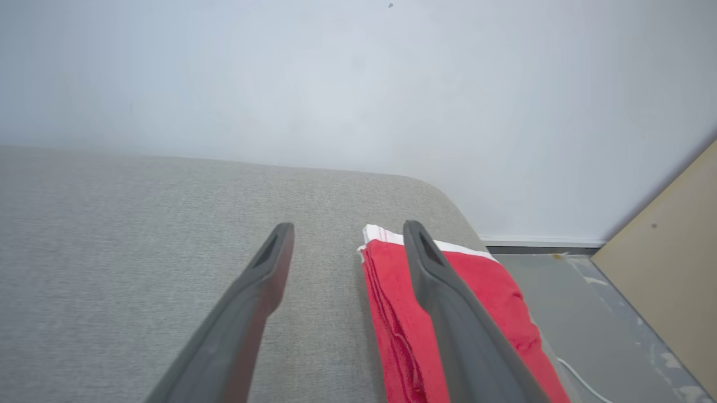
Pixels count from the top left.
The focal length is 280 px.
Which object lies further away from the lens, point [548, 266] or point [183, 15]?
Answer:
point [548, 266]
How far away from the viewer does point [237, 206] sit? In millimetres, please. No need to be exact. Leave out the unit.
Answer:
275
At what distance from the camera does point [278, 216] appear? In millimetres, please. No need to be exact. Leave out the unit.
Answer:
280
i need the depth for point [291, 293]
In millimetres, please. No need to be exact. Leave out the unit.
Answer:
221
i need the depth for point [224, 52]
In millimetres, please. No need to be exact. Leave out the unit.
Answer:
386
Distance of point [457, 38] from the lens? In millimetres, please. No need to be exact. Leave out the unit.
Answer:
417
